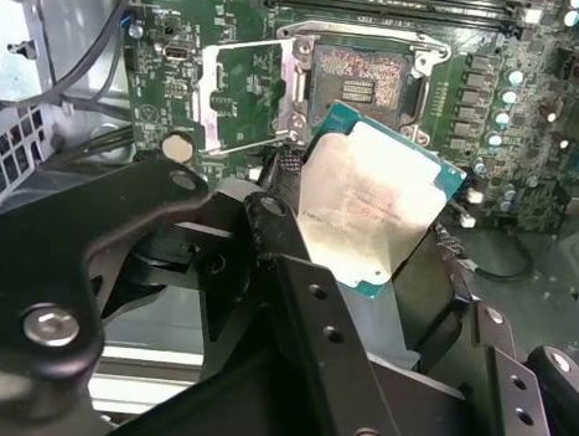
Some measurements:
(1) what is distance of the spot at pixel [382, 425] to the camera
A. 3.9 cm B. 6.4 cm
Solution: B.
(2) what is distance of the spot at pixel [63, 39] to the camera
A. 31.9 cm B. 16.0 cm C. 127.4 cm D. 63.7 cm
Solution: A.
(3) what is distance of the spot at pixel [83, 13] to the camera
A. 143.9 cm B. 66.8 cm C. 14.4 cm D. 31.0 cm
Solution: D.
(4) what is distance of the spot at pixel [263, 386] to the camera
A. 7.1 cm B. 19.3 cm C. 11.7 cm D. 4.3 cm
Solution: A.
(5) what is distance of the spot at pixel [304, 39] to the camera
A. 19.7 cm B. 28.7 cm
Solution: B.
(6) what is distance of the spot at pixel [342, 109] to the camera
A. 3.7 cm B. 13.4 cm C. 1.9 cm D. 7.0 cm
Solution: B.
